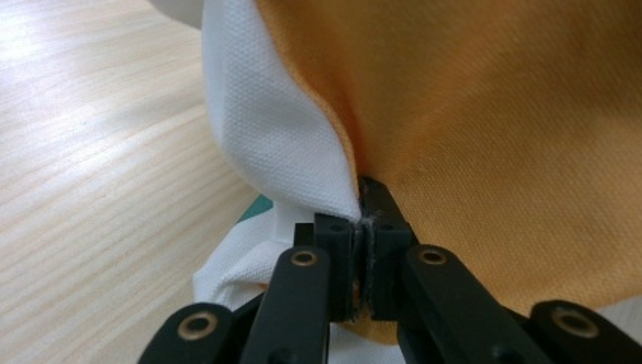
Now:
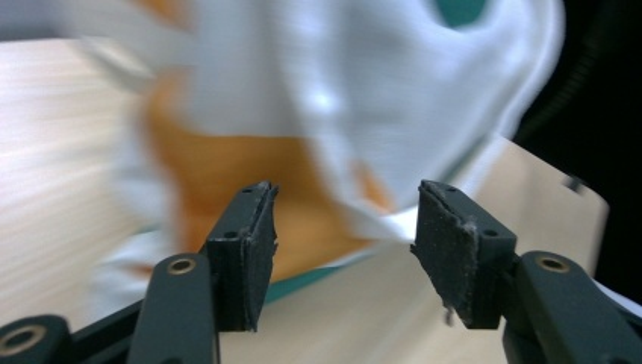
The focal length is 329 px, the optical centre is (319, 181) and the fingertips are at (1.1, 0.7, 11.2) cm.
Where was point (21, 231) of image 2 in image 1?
[89, 221]
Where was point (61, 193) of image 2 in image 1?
[131, 161]
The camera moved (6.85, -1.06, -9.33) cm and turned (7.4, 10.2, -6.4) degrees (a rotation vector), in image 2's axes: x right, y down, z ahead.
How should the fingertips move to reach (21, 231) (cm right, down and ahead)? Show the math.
Same point in image 1: (89, 221)
Lens distortion: small
Without the rotation = (89, 221) rotated by (-7.4, -10.2, 6.4) degrees = (-25, 241)
Parallax in x = -25 - 21 = -46 px
Pixels from centre = -25 - 319 = -344 px
Depth = (focal length · move right - pixels from centre · move ahead) / parallax = (329 · 6.85 - (-344) · (-9.33)) / (-46) = (2253.65 - 3209.52) / (-46) = -955.87 / (-46) = 20.8 cm
Right of the camera ≈ -19.0 cm
Down from the camera ≈ 3.2 cm
From the fingertips = (right, down, depth) - fingertips = (-19.0, 3.2, 20.8) - (1.1, 0.7, 11.2) = (-20.1, 2.5, 9.6) cm
Is that point where the fingertips would close? no
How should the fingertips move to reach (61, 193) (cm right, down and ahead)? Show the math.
Same point in image 1: (131, 161)
Lens distortion: small, but the shift is too small to rely on once the turn is undone
Depth by eye ≈ 24.1 cm
Right of the camera ≈ -19.1 cm
Down from the camera ≈ 0.9 cm
From the fingertips = (right, down, depth) - fingertips = (-19.1, 0.9, 24.1) - (1.1, 0.7, 11.2) = (-20.2, 0.2, 12.9) cm
Is that point where the fingertips would close? no
